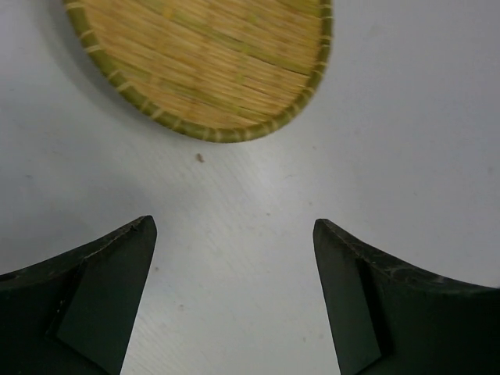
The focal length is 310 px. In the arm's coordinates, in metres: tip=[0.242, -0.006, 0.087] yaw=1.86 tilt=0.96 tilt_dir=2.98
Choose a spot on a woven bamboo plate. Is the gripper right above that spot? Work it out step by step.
Woven bamboo plate: pixel (221, 70)
Going straight down, the gripper lands at: (183, 210)
Offset right in the picture ≈ 0.021 m
Offset up in the picture ≈ 0.093 m
Picture right, in the arm's axes = (cos(yaw), sin(yaw)) = (cos(1.86), sin(1.86)) = (-0.285, 0.958)
Picture up, in the arm's axes = (-sin(yaw), cos(yaw)) = (-0.958, -0.285)
Move = offset right · picture right + offset up · picture up = 0.021 · (-0.285, 0.958) + 0.093 · (-0.958, -0.285) = (-0.095, -0.006) m
Goal = tip + move = (0.242, -0.006) + (-0.095, -0.006) = (0.147, -0.012) m
Distance to move = √((-0.095)² + (-0.006)²) = 0.095 m
Lined up (within 0.02 m)? 0.095 ≥ 0.02, so no
